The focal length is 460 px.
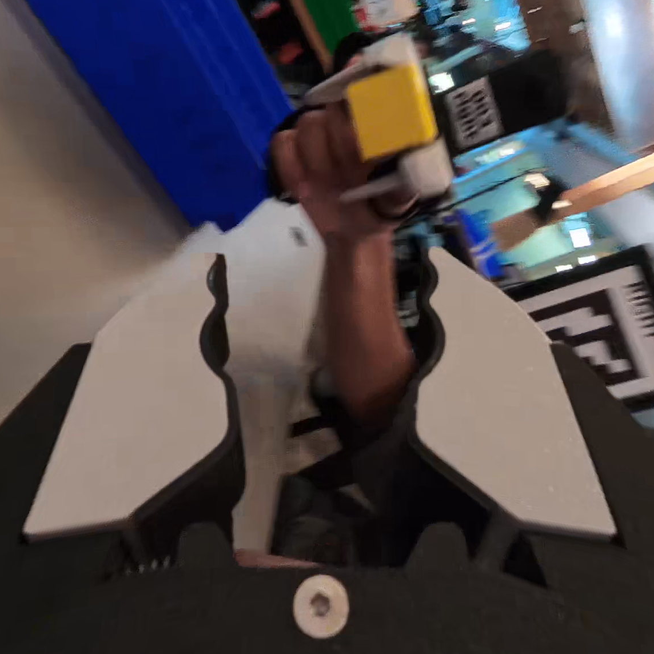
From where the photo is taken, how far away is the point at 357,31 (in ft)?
4.833

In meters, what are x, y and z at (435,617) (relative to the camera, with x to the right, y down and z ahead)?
(0.011, 0.030, 0.051)

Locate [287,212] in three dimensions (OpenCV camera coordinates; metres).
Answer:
(-0.060, -0.182, 0.692)

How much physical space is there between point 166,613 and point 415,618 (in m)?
0.026

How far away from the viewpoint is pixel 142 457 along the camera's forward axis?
0.233 ft

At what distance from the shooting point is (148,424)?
2.98 inches

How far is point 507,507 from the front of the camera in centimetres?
6.5

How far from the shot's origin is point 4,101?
0.294 meters

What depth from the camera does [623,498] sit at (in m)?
0.066

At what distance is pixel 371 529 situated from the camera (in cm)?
53.7

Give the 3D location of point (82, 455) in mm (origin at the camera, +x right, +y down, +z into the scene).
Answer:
(-37, 18, 71)

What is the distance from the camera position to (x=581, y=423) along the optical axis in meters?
0.076

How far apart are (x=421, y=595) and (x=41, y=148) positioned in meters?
0.366

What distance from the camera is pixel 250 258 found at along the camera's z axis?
530 mm
